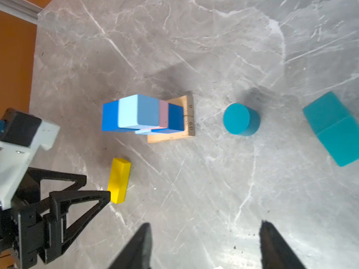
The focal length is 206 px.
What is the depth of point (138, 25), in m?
0.367
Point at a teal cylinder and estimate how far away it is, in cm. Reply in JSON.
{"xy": [241, 119], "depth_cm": 20.4}
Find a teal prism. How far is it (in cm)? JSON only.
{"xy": [338, 128], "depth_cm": 16.3}
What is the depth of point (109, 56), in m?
0.407
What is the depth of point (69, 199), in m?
0.228
